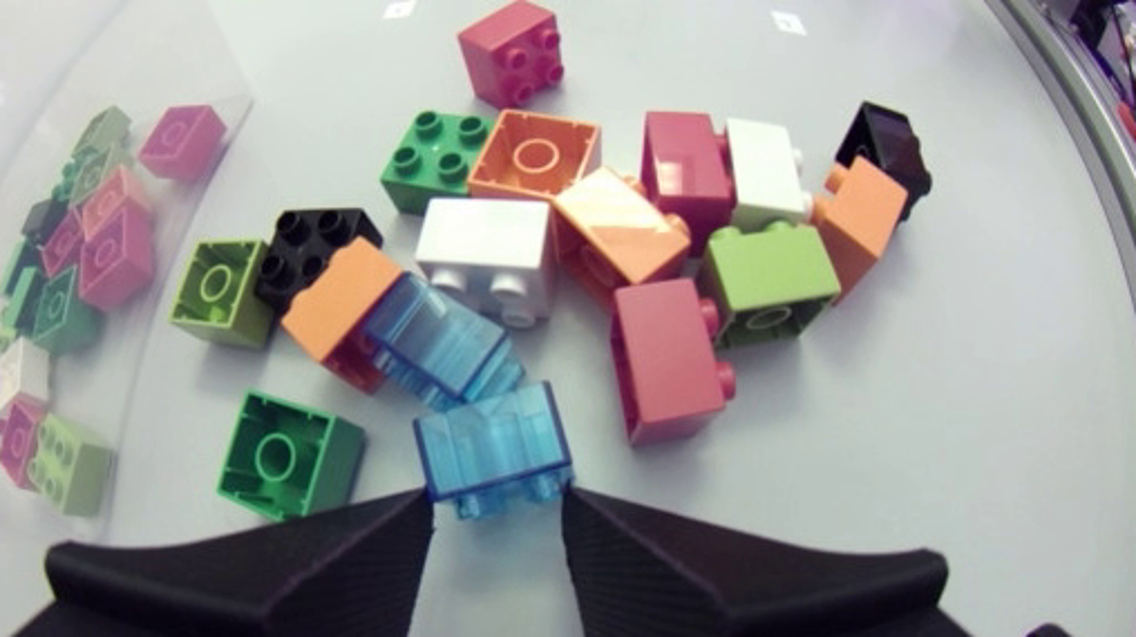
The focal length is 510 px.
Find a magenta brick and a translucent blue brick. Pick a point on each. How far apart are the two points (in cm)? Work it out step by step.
Magenta brick: pixel (182, 146), depth ≈ 17.1 cm
Translucent blue brick: pixel (495, 450), depth ≈ 10.6 cm
Offset in the image plane ≈ 17.3 cm
Depth offset = 17.1 − 10.6 = 6.5 cm
Distance = √(offset in the image plane² + depth offset²) = √(17.3² + 6.5²) = 18.5 cm
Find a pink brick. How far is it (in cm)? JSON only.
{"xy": [508, 43], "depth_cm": 14.7}
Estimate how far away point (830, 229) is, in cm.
10.9
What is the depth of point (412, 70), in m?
0.194
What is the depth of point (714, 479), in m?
0.124
